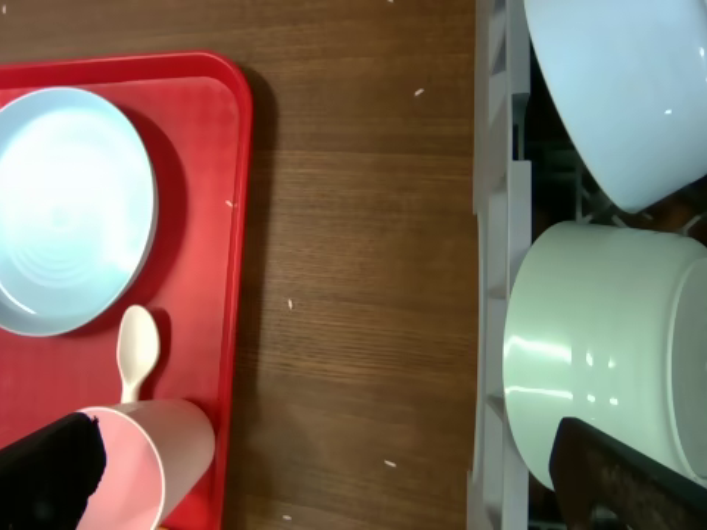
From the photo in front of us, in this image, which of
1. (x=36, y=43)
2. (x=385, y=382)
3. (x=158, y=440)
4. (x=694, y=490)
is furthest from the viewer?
(x=36, y=43)

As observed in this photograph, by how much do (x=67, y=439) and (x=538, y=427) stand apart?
0.15m

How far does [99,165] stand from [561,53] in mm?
318

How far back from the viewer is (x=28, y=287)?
1.150 ft

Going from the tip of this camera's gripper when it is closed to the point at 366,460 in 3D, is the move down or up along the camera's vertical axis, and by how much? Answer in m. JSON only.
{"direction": "down", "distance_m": 0.088}

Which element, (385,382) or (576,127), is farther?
(385,382)

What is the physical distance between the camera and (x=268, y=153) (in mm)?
330

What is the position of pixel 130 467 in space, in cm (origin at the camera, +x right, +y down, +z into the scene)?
(-12.0, 10.9, 24.9)

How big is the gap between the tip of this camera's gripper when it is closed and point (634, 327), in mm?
118

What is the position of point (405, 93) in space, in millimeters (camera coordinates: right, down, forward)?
(34, -113, 316)

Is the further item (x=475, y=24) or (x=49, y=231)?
(x=49, y=231)

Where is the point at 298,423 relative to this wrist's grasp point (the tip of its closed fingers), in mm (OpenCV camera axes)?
(-30, 69, 215)

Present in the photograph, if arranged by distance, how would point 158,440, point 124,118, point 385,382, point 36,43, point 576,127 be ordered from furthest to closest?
1. point 36,43
2. point 124,118
3. point 385,382
4. point 158,440
5. point 576,127

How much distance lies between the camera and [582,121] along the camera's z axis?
0.586 feet

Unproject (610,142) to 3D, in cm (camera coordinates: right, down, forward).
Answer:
(9.4, -4.5, 18.0)

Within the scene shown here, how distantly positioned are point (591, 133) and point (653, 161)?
27mm

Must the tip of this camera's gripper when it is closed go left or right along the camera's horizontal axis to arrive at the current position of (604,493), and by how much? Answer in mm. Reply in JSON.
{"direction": "right", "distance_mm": 47}

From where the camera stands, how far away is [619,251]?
0.18m

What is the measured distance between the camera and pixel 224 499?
31.4 cm

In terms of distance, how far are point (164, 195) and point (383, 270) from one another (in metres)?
0.17

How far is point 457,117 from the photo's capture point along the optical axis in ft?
1.01

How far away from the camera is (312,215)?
0.32 metres

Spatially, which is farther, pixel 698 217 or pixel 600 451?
pixel 698 217

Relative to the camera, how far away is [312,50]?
0.33 meters

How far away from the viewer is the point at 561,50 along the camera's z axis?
0.579 ft

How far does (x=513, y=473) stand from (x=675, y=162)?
5.25 inches
